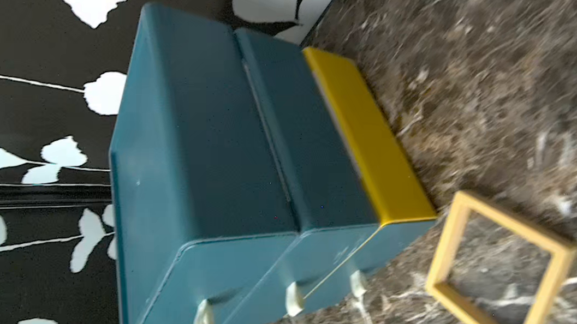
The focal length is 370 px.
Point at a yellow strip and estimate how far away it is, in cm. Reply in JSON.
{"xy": [395, 193], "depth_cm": 31.5}
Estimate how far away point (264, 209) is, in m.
0.234
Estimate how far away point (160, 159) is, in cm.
23.3
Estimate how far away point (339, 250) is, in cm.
29.5
